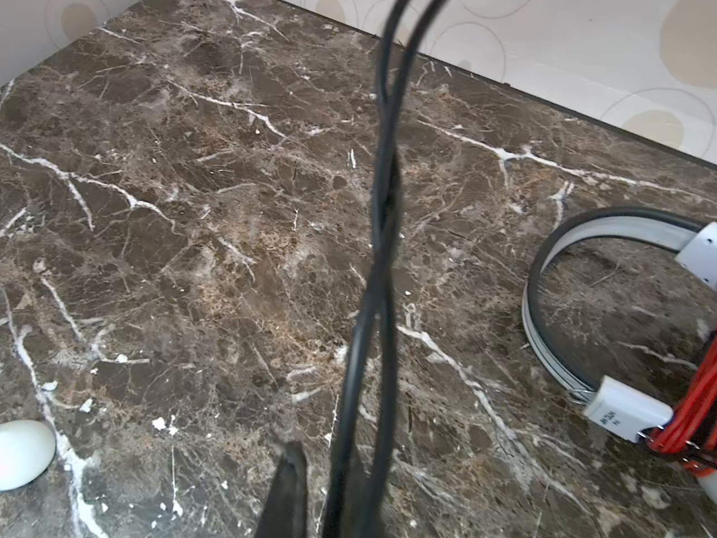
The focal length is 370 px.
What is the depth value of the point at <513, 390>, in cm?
30.3
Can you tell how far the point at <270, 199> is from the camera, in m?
0.377
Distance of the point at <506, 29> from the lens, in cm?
45.3
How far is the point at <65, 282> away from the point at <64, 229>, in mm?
62
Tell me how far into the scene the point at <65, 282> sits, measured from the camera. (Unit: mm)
328
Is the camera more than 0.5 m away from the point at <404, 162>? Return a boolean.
false
